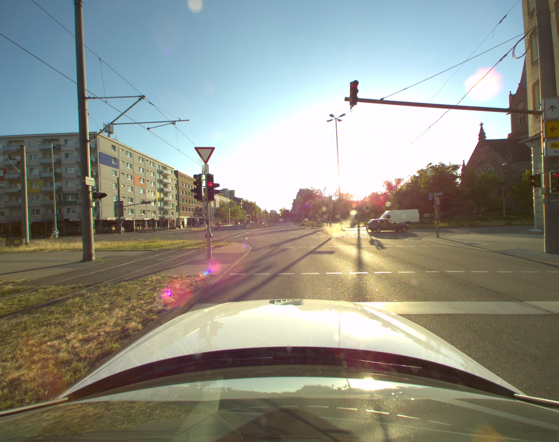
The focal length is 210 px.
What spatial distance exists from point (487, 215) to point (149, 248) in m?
68.3

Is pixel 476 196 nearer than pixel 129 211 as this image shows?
Yes

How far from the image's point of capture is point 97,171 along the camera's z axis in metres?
43.1

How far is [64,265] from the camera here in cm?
821

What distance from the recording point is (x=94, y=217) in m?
41.4

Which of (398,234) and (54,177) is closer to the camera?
(398,234)

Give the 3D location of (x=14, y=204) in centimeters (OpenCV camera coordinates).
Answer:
(-5442, -296, 4238)

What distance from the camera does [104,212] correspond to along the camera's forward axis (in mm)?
44210

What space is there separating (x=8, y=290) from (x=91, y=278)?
1.54 m

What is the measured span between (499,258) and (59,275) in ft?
50.1

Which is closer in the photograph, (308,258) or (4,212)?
(308,258)

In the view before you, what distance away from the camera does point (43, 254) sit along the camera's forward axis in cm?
1121

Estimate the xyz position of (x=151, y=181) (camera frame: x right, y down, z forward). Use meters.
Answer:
(-37.89, -10.91, 59.90)

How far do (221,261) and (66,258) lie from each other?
308 inches

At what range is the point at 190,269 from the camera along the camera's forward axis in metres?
6.61

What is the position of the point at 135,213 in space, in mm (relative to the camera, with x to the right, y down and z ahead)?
(-37692, -1691, 53483)

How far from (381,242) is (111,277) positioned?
13.5 metres

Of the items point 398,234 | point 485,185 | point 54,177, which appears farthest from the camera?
point 54,177

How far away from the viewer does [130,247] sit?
12817 millimetres

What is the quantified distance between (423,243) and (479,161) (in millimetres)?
82601

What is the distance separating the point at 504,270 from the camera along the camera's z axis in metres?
6.03

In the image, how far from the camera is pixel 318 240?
15.4 m

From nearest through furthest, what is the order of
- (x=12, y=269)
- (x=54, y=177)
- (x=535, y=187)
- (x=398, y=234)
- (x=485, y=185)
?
1. (x=12, y=269)
2. (x=535, y=187)
3. (x=398, y=234)
4. (x=485, y=185)
5. (x=54, y=177)
